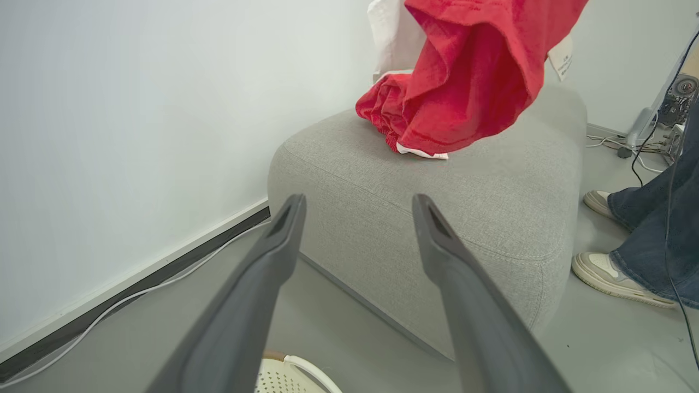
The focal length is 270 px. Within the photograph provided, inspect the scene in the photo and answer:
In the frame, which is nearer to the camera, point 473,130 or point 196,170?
point 473,130

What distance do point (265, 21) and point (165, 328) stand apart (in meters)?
0.645

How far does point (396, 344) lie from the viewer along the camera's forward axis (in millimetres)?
502

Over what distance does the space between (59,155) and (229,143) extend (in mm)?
281

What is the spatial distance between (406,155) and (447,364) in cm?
38.8

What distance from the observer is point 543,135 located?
517 mm

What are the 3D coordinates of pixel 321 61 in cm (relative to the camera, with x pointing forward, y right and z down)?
(70.7, -7.4, -34.3)

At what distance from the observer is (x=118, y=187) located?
0.450 meters

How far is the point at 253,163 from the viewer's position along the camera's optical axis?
67.1 centimetres

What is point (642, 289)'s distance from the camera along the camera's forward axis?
1.880ft

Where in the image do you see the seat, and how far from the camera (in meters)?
[480,196], 0.370 meters

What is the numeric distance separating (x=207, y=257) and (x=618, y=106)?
5.890ft

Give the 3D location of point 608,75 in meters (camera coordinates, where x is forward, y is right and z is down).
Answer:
(1.165, 1.199, -0.530)

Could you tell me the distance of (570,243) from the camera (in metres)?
0.350

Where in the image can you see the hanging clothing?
(469,82)

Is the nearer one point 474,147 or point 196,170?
point 474,147

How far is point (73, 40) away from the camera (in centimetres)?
33.3

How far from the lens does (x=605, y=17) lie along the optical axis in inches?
42.38

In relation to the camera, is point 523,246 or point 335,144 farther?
point 335,144
